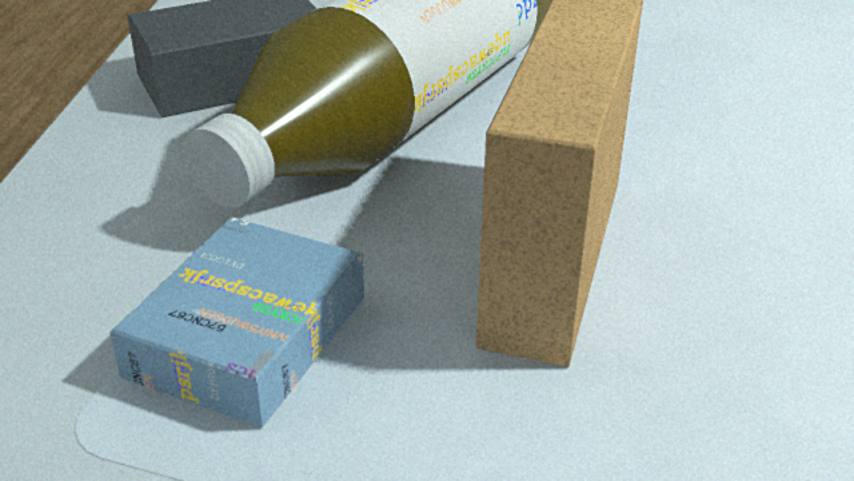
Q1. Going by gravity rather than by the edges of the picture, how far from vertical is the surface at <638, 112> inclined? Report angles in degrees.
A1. About 90°.

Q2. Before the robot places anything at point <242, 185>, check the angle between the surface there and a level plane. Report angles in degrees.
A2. About 90°.

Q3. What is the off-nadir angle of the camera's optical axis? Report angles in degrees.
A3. About 54°.

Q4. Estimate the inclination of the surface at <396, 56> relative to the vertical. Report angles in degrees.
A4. About 38°.

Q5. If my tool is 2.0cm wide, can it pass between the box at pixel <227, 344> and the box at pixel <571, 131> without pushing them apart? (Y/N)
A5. Y.

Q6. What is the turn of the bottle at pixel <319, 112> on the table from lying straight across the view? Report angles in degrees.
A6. About 57°.

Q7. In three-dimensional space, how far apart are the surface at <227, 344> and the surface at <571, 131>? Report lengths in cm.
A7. About 11.4cm.

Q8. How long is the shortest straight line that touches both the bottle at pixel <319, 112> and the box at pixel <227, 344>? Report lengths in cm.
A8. About 0.7cm.

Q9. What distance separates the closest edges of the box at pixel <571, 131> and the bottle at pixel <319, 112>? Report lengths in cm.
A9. About 4.4cm.

